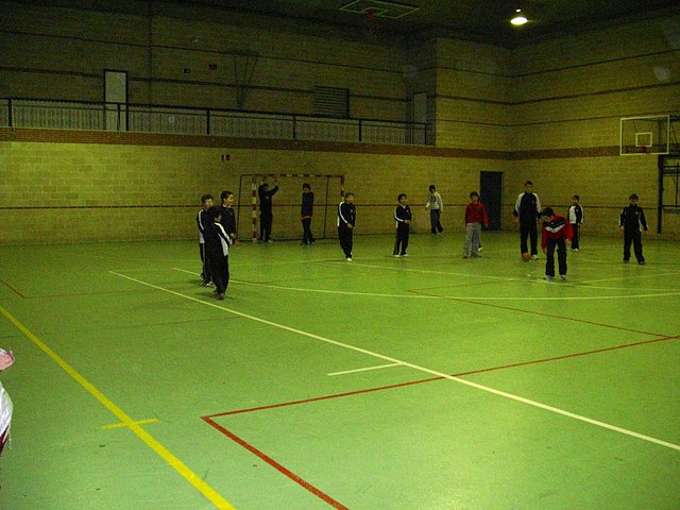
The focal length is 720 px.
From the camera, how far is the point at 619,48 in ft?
94.1

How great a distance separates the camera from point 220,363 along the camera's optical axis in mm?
7438

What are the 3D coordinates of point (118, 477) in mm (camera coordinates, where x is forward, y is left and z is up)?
(4398, 1355, -1362)

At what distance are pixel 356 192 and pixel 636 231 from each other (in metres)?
14.0

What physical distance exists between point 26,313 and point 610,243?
2045 cm

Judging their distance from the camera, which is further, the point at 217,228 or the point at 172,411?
the point at 217,228

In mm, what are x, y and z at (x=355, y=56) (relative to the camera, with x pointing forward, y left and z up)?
(31594, -677, 8708)

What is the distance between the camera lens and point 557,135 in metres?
31.4

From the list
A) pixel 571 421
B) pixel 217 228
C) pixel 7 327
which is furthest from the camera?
pixel 217 228

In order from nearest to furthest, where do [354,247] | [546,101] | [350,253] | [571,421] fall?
[571,421]
[350,253]
[354,247]
[546,101]

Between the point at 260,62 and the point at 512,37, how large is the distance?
452 inches

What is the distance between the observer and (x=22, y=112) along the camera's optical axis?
24.2 meters

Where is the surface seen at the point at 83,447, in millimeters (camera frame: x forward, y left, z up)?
(4918, 1755, -1319)

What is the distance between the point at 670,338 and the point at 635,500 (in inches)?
205

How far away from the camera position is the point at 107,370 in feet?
23.5

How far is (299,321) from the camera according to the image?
9.93 meters

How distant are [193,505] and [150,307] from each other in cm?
733

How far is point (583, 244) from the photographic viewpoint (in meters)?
24.8

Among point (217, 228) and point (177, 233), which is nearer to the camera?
point (217, 228)

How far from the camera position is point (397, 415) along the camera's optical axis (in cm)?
567

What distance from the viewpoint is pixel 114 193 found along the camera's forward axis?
24906 millimetres

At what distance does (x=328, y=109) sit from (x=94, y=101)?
9835 mm

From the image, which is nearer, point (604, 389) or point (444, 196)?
point (604, 389)
